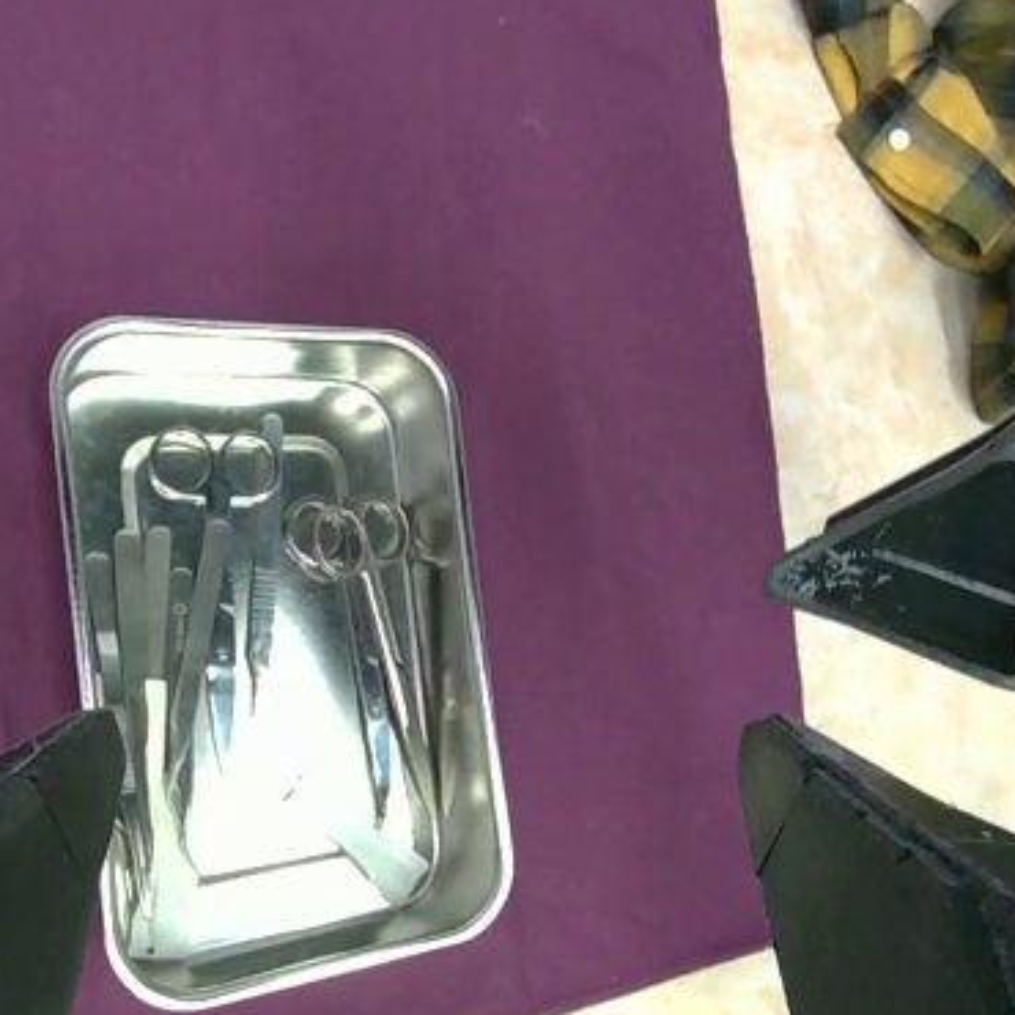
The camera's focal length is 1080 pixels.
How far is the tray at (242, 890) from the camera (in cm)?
41.8
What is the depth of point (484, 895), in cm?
42.3
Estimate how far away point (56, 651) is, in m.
0.394
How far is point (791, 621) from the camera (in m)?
0.577
